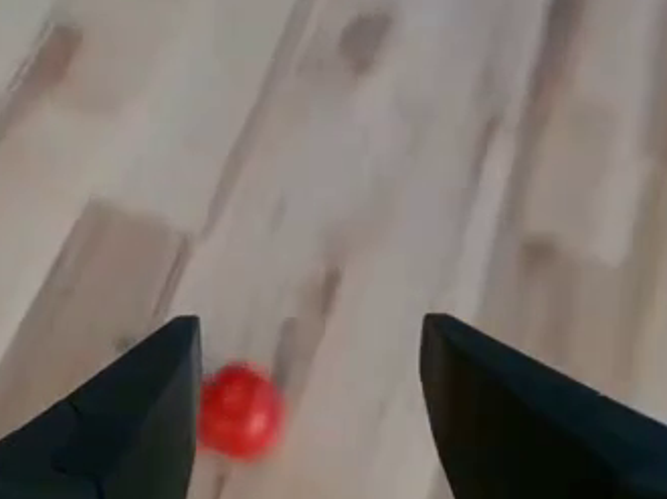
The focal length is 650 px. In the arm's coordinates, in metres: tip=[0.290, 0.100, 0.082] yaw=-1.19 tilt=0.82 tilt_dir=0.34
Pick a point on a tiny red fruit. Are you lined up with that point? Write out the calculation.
Tiny red fruit: pixel (243, 411)
Spot straight below the gripper: (269, 433)
Error right in the picture ≈ -0.007 m
Error up in the picture ≈ 0.006 m
Picture right, in the arm's axes = (cos(yaw), sin(yaw)) = (cos(-1.19), sin(-1.19)) = (0.372, -0.928)
Picture up, in the arm's axes = (-sin(yaw), cos(yaw)) = (0.928, 0.372)
Move = error right * picture right + error up * picture up = -0.007 * (0.372, -0.928) + 0.006 * (0.928, 0.372) = (0.003, 0.009) m
Goal = tip + move = (0.290, 0.100) + (0.003, 0.009) = (0.293, 0.109) m
Distance to move = sqrt(0.003^2 + 0.009^2) = 0.009 m
Lined up (within 0.02 m)? 0.009 < 0.02, so yes
